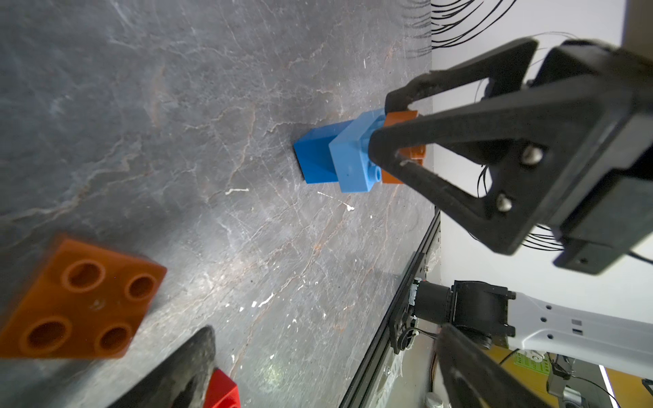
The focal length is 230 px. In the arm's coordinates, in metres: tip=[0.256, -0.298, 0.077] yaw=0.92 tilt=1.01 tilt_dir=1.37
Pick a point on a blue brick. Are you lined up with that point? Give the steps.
Blue brick: at (311, 146)
Where the gripper would land if it went straight down: (228, 291)
Gap right in the image ≈ 0.057 m
Gap up in the image ≈ 0.084 m
Image right, in the arm's axes = (cos(yaw), sin(yaw)) = (cos(0.92), sin(0.92)) = (0.606, 0.796)
Image up, in the arm's axes = (-sin(yaw), cos(yaw)) = (-0.796, 0.606)
Move = gap right × image right + gap up × image up = 0.057 × (0.606, 0.796) + 0.084 × (-0.796, 0.606) = (-0.032, 0.096) m
New position = tip + move = (0.256, -0.298) + (-0.032, 0.096) = (0.224, -0.202) m
Distance to move = √((-0.032)² + 0.096²) = 0.101 m
Lined up (within 0.02 m)? 0.101 ≥ 0.02, so no
